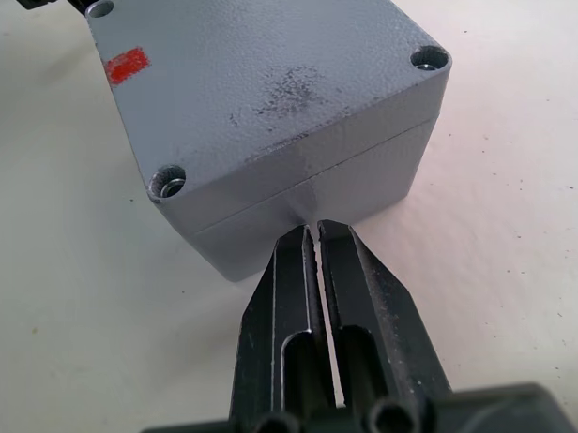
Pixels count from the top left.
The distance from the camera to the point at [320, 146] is 8 centimeters.
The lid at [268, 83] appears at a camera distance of 8 centimeters.
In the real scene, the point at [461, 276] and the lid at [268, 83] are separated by 8 centimeters, point to point.
